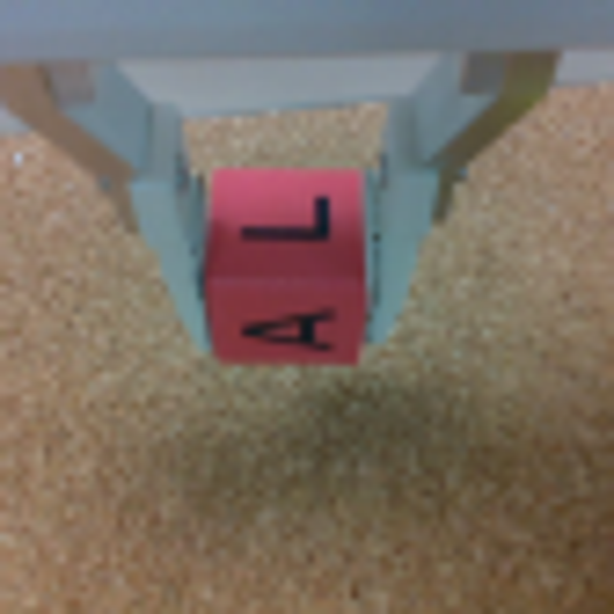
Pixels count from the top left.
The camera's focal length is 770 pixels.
Could you estimate how far the surface at (493, 383) is from the camera? Reply in plain English. I'd estimate 9.7 inches.
If I'm looking through this camera, how far away is the surface at (588, 237)? Reply in plain English. It's roughly 11.5 inches from the lens.
Of the surface at (201, 98) and the surface at (522, 464), which has the smaller depth? Reply in plain English. Pretty sure it's the surface at (522, 464).
What's the distance from my viewpoint to the surface at (493, 171)? Reply in plain English. Somewhere near 12.6 inches.
I want to know how far the surface at (493, 383) is from the surface at (493, 171). Reply in plain English. roughly 4.3 inches
Is the gap between the camera and the surface at (84, 427) smaller than 17 inches? Yes
Guess how far the surface at (76, 244) is from the lens. Reply in plain English. About 11.8 inches from the camera.
